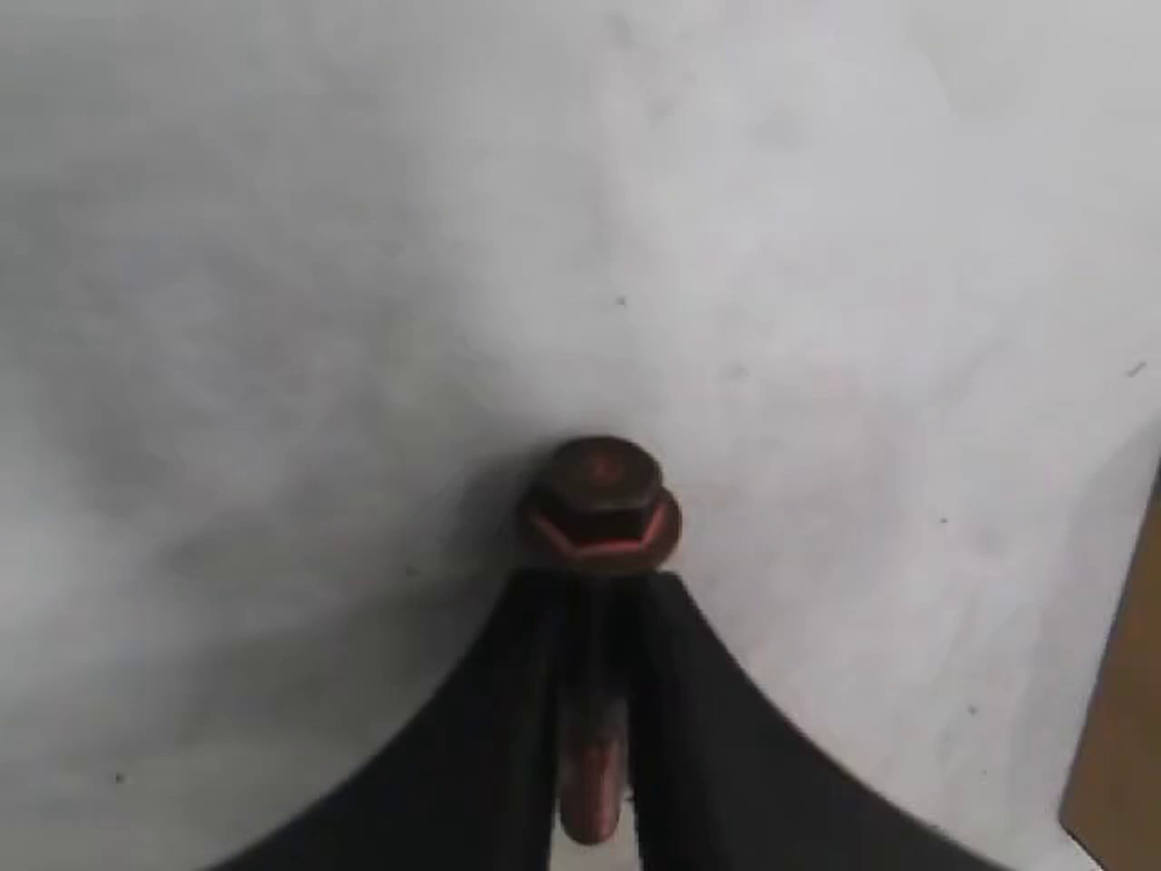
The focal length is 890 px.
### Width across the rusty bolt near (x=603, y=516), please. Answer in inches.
0.7 inches

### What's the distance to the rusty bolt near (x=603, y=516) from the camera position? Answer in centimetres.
10.0 centimetres

